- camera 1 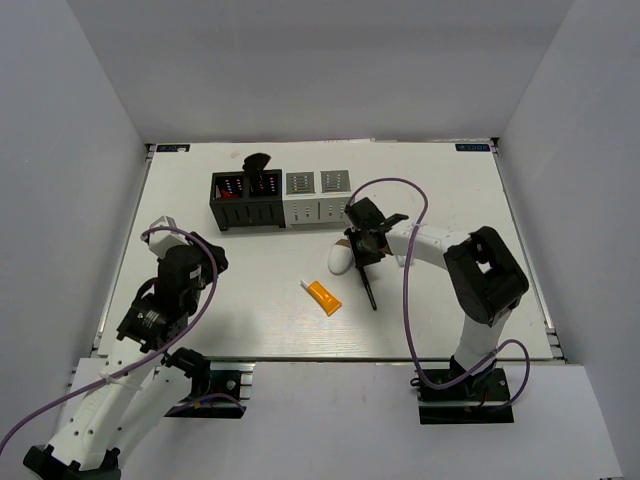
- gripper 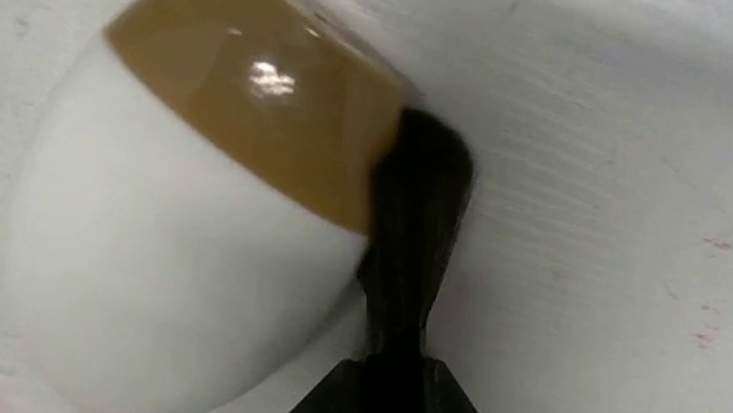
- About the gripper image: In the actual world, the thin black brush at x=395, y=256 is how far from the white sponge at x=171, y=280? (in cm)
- 4.1 centimetres.
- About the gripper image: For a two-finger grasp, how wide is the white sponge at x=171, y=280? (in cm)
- 6.2 centimetres.
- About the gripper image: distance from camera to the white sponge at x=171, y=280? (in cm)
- 11.7 centimetres.
